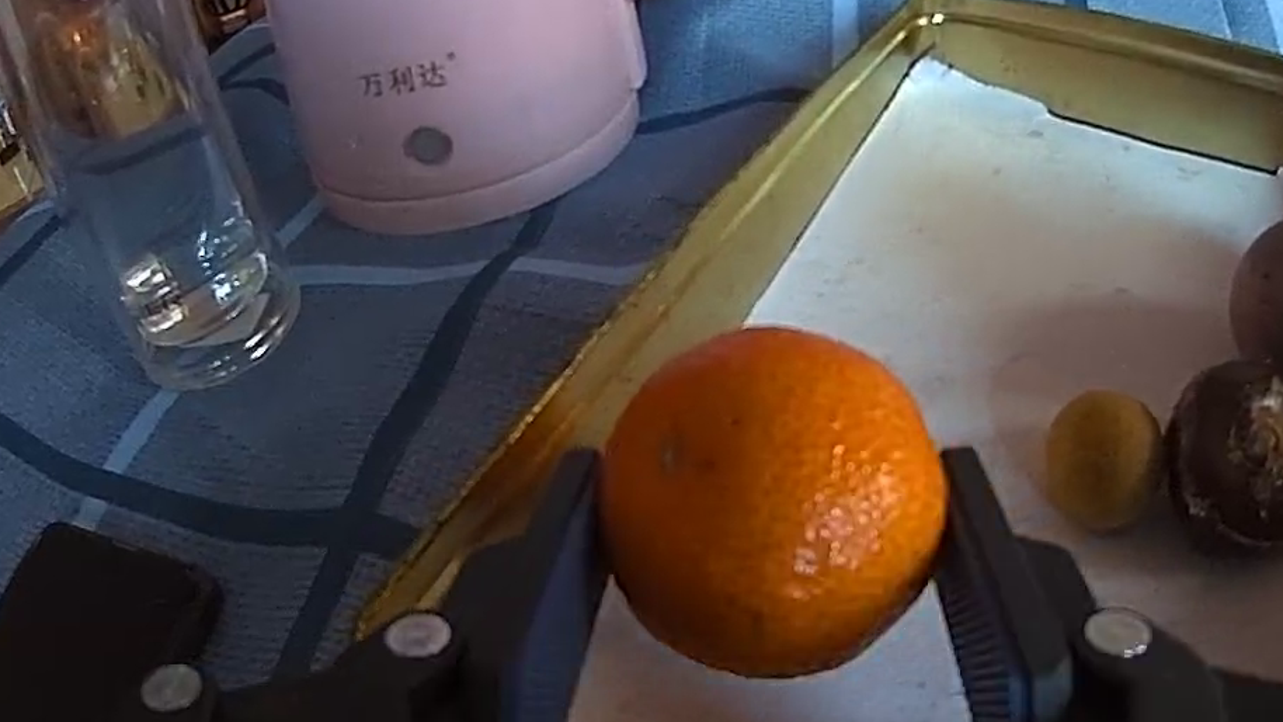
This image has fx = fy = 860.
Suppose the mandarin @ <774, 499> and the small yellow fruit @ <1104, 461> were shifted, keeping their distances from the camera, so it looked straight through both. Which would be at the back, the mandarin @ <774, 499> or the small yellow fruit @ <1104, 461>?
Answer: The small yellow fruit.
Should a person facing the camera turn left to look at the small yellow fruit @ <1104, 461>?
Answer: Yes.
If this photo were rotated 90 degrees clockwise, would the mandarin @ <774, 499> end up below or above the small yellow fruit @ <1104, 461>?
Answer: Above.
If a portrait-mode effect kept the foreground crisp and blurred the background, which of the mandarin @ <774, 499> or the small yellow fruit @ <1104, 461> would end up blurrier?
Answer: The small yellow fruit.
